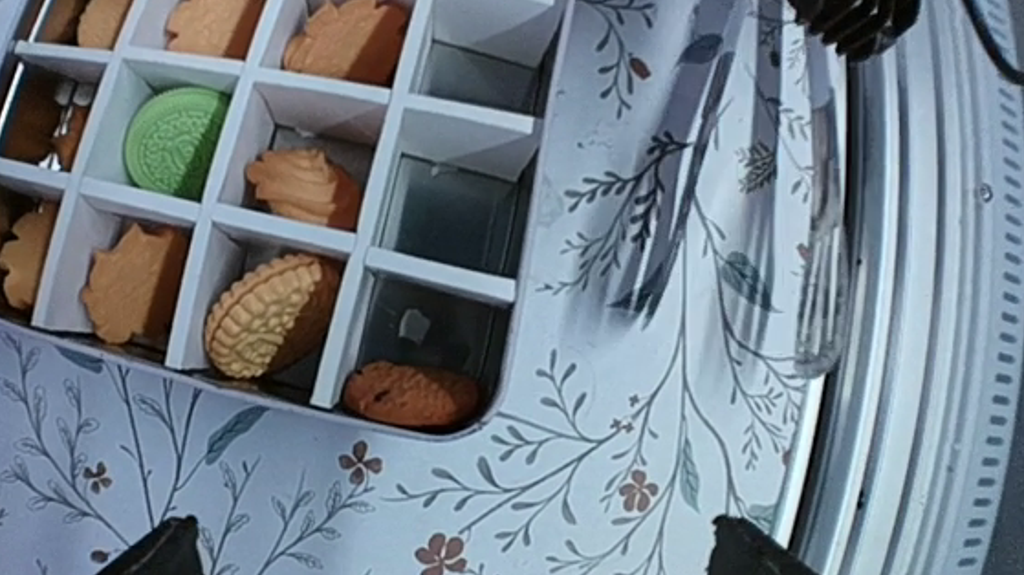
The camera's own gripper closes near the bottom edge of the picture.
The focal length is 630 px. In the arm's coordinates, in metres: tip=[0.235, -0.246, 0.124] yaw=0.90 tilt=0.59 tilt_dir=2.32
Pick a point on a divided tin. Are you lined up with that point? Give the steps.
Divided tin: pixel (442, 147)
Where the gripper would land: (423, 439)
Error right in the image ≈ 0.005 m
Error up in the image ≈ 0.098 m
Image right, in the arm's axes = (cos(yaw), sin(yaw)) = (cos(0.90), sin(0.90)) = (0.622, 0.783)
Image up, in the arm's axes = (-sin(yaw), cos(yaw)) = (-0.783, 0.622)
Move = error right * image right + error up * image up = 0.005 * (0.622, 0.783) + 0.098 * (-0.783, 0.622) = (-0.074, 0.065) m
Goal = tip + move = (0.235, -0.246) + (-0.074, 0.065) = (0.161, -0.181) m
Distance to move = sqrt((-0.074)^2 + 0.065^2) = 0.098 m
Lined up (within 0.02 m)? 0.098 >= 0.02, so no
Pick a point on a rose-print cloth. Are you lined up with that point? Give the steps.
Rose-print cloth: pixel (526, 553)
Where the gripper would land: (423, 439)
Error right in the image ≈ 0.037 m
Error up in the image ≈ -0.046 m
Image right, in the arm's axes = (cos(yaw), sin(yaw)) = (cos(0.90), sin(0.90)) = (0.622, 0.783)
Image up, in the arm's axes = (-sin(yaw), cos(yaw)) = (-0.783, 0.622)
Move = error right * image right + error up * image up = 0.037 * (0.622, 0.783) + (-0.046) * (-0.783, 0.622) = (0.059, 0.000) m
Goal = tip + move = (0.235, -0.246) + (0.059, 0.000) = (0.294, -0.246) m
Distance to move = sqrt(0.059^2 + 0.000^2) = 0.059 m
Lined up (within 0.02 m)? 0.059 >= 0.02, so no
